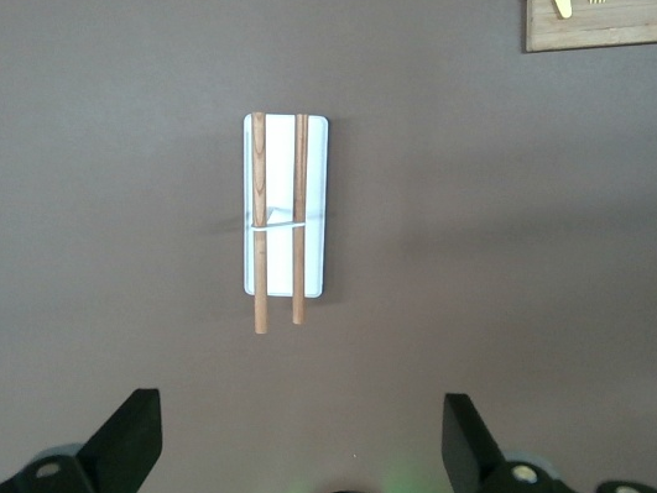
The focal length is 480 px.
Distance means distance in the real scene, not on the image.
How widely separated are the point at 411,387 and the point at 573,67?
1.569ft

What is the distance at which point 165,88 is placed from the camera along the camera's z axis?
0.598 metres

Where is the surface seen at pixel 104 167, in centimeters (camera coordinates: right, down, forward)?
(-29.1, -10.3, 62.2)

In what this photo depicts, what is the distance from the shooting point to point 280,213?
0.626 metres

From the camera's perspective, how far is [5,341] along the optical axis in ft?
2.240

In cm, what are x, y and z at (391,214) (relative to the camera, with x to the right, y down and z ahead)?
(8.3, -4.3, 63.4)

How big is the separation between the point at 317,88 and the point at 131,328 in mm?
416

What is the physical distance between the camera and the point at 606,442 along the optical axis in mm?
713

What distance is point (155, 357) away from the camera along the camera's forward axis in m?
0.687

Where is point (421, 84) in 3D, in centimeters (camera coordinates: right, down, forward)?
(11.6, -20.3, 59.4)

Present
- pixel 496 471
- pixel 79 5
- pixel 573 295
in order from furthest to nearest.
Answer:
pixel 573 295 → pixel 79 5 → pixel 496 471

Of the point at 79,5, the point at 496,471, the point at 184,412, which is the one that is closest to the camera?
the point at 496,471

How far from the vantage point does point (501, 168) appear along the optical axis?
2.027 ft

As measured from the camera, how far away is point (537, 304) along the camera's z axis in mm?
662

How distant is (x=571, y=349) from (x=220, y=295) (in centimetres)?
50.0

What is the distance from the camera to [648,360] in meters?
0.680

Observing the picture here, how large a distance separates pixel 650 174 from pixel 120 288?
725 mm

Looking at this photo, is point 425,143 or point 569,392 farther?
point 569,392

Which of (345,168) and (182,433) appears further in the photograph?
(182,433)

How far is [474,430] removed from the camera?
12.5cm

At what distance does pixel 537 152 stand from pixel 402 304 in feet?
0.877

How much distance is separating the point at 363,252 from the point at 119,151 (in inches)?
13.54

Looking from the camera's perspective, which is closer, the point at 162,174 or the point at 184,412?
the point at 162,174
